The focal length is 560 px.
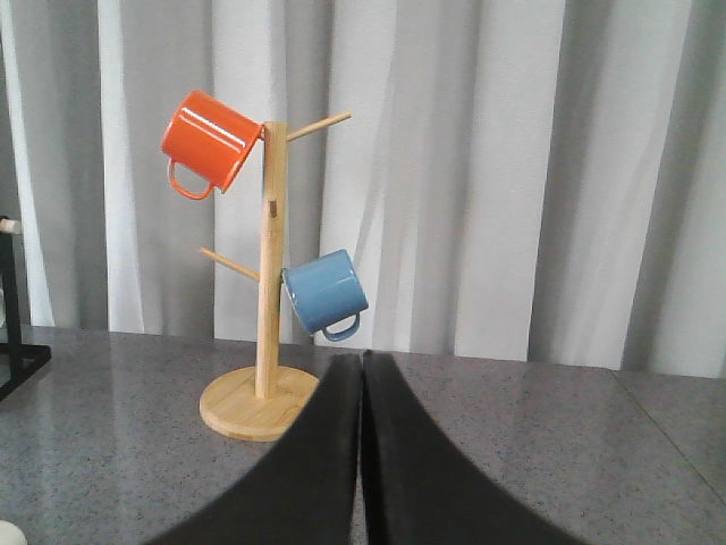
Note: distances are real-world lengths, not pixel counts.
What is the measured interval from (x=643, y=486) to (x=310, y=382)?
1.103ft

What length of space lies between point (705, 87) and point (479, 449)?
487 mm

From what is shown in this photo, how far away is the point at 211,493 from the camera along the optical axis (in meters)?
0.459

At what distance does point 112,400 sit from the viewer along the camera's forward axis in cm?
57.8

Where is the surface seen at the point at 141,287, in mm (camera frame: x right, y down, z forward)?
(-277, 36, 712)

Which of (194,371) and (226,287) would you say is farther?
(226,287)

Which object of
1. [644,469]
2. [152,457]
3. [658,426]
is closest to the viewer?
[152,457]

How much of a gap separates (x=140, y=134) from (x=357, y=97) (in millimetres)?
259

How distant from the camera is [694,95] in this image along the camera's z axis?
25.88 inches

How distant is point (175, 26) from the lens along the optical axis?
656 mm

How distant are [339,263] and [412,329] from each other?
0.224 meters

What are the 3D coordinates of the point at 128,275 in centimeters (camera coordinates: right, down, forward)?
(-29.1, 2.0, 71.0)

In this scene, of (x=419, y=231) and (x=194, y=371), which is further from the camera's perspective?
(x=419, y=231)

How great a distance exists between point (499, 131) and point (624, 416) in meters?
0.347

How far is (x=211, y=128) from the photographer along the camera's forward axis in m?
0.490

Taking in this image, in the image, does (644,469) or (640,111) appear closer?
(644,469)

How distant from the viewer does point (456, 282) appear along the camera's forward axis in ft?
2.365

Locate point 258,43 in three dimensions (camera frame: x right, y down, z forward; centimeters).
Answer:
(-11.4, -24.3, 63.5)

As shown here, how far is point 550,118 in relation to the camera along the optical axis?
0.635 meters

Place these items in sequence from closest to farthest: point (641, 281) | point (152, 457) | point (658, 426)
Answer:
point (152, 457) < point (658, 426) < point (641, 281)

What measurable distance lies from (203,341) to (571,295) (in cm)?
47.3

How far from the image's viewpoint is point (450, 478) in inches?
2.77

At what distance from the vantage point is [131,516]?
0.428 metres
